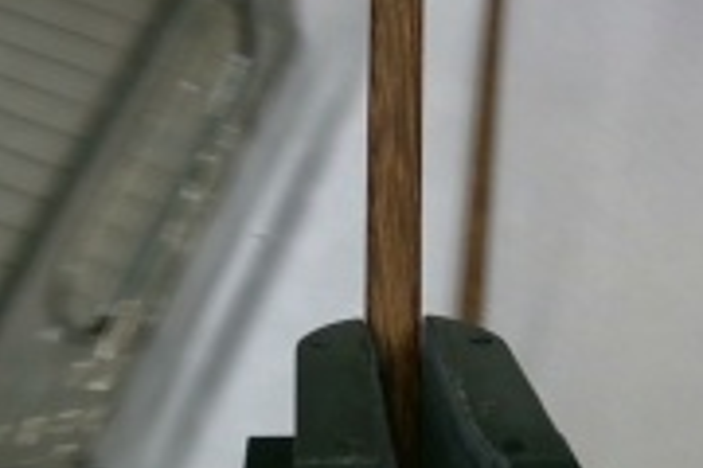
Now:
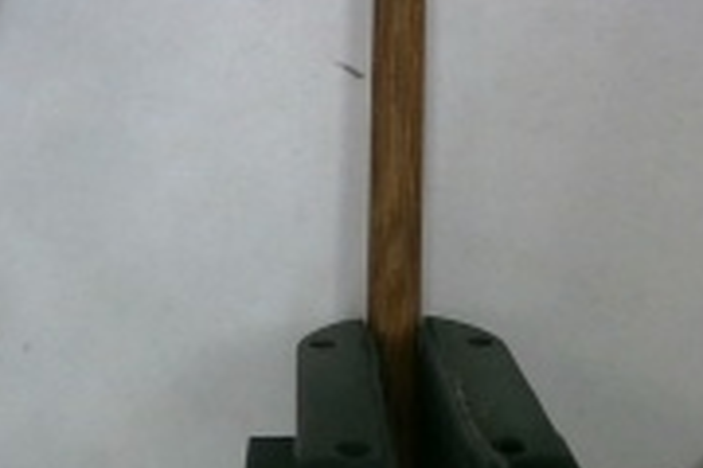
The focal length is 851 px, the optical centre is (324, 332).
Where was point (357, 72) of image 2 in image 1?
hidden
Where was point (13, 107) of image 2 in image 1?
[262, 367]
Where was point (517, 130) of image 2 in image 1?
hidden
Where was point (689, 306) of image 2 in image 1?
out of view
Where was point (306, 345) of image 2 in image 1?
on the gripper
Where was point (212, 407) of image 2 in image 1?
out of view
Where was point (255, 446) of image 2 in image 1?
on the gripper
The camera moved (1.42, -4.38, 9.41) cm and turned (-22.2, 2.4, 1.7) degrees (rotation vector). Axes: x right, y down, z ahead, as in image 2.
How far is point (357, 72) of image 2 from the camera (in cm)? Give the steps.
Same point in image 1: hidden, so can't triangulate
Depth by eye: about 10.9 cm
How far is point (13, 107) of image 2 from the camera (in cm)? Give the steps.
Same point in image 1: (262, 367)
Lens distortion: small
Without the rotation = (262, 367) rotated by (22.2, -2.4, -1.7) degrees = (217, 27)
Shift in x = 217 - 13 = 204 px
Pixels from centre = 217 - 324 = -107 px
Depth = (focal length * move right - pixels from centre * move ahead) / shift = (851 * 1.42 - (-107) * 9.41) / 204 = (1208.42 - (-1006.87)) / 204 = 2215.29 / 204 = 10.9 cm
